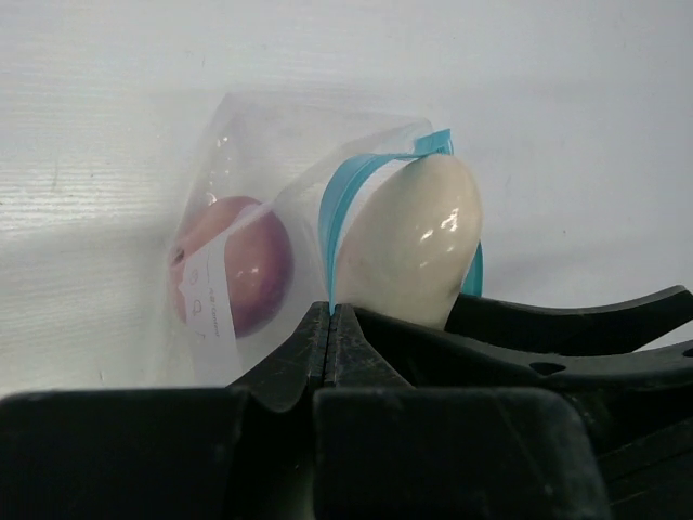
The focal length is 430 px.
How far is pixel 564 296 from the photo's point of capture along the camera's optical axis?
0.391m

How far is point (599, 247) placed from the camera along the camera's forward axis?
1.329 ft

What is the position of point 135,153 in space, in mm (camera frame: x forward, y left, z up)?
(245, 124, 66)

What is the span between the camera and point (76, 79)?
23.0 cm

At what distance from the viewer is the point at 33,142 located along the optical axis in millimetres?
225

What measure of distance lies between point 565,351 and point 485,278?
0.189 metres

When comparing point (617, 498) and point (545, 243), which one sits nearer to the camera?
point (617, 498)

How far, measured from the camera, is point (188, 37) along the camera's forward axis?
250mm

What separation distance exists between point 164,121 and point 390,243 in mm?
175

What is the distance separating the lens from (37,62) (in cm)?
22.3

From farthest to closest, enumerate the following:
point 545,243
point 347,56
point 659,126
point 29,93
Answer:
point 659,126, point 545,243, point 347,56, point 29,93

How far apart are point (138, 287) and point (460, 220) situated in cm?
19.6

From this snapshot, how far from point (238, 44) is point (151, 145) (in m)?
0.083

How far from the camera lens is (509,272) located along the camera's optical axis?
0.363 metres

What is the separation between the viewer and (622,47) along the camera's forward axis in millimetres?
396

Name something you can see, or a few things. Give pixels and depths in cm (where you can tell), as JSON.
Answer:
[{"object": "zipper", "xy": [328, 222]}, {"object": "onion", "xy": [244, 265], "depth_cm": 22.2}, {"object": "zip-top bag", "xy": [271, 152], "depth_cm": 27.5}]

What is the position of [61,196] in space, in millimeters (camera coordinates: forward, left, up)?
(232, 160, 38)

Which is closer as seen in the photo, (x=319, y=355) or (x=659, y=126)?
(x=319, y=355)
